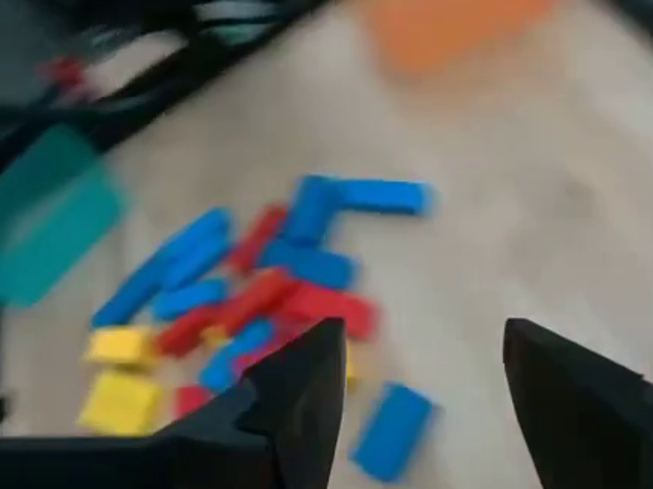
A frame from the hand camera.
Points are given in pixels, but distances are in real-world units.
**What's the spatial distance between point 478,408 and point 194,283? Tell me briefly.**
I get 11.5 inches.

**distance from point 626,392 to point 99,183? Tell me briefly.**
It's about 22.8 inches.

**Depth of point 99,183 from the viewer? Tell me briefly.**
I'd say 22.1 inches.

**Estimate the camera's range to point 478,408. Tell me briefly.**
I'd estimate 12.9 inches.

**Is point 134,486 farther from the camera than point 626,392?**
nope

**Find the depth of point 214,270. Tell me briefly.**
Around 19.3 inches.

